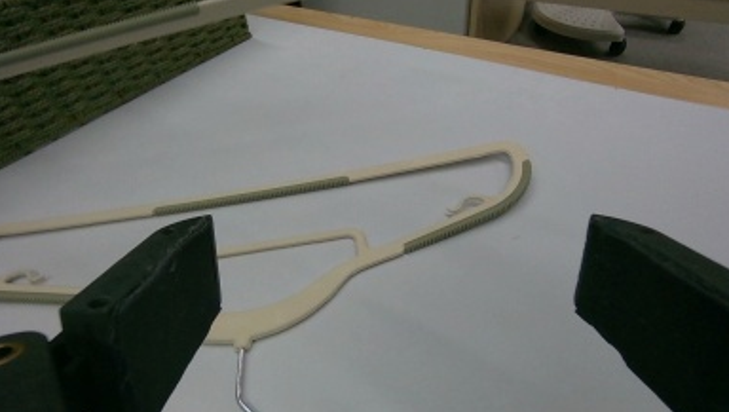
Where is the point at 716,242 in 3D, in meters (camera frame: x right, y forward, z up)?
(0.210, 0.246, -0.022)

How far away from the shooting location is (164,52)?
44.7 centimetres

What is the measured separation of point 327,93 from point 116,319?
0.377 metres

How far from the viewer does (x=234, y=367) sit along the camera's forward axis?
21.5cm

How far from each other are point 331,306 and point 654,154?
263 millimetres

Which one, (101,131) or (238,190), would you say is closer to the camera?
(238,190)

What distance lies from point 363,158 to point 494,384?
194 mm

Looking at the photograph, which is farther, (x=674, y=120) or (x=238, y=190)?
(x=674, y=120)

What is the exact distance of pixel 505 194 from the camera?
0.280 metres

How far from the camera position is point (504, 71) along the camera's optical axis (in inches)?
16.35

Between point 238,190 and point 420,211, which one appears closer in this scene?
point 420,211

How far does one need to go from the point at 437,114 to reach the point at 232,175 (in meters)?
0.185

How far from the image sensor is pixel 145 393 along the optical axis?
6.5cm

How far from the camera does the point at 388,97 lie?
399 millimetres

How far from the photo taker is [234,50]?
51.3cm

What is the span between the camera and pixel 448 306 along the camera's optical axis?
0.231 meters

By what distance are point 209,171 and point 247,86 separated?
144mm

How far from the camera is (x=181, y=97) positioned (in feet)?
1.423

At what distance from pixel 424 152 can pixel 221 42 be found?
1.057ft

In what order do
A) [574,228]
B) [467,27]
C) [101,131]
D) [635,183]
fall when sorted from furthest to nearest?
[467,27]
[101,131]
[635,183]
[574,228]

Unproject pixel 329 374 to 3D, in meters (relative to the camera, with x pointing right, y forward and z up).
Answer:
(-0.018, 0.208, -0.086)

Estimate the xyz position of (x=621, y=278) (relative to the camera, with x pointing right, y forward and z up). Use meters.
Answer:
(0.052, 0.084, -0.015)

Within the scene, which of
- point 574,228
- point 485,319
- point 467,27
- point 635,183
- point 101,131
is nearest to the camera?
point 485,319
